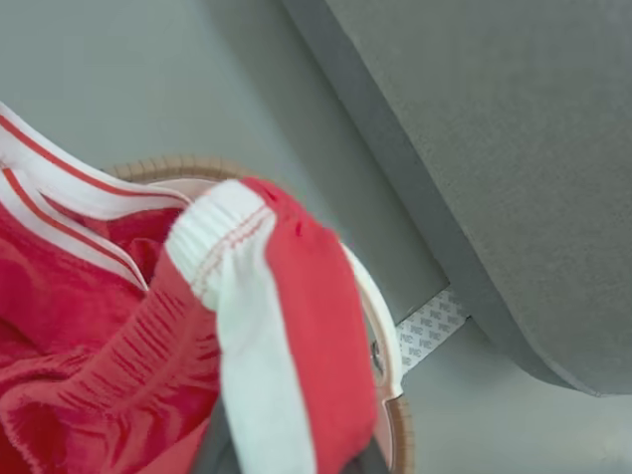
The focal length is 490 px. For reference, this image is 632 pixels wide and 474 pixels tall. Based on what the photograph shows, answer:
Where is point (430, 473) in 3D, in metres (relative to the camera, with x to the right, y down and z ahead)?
(0.099, 0.205, 0.409)

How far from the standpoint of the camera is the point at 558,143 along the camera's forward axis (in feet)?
1.04

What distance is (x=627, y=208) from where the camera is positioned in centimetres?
30.3

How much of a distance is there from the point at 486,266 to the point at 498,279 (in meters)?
0.01

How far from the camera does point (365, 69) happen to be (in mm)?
397

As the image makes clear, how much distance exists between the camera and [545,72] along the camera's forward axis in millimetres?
309

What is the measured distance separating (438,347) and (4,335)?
14.44 inches

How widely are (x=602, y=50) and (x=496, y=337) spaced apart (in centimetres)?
21.8

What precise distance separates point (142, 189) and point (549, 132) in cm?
24.8

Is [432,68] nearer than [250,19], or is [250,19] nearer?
[432,68]

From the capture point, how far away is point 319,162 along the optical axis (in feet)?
1.60

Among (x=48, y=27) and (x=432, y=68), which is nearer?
(x=432, y=68)

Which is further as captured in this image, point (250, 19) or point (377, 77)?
point (250, 19)

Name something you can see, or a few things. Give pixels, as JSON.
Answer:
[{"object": "basket", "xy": [155, 169]}]

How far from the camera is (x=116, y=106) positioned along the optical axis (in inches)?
17.40

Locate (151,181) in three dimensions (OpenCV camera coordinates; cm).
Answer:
(-8.2, -2.8, 24.2)

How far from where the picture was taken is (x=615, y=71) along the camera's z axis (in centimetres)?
29.0

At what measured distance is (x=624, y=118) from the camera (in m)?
0.29
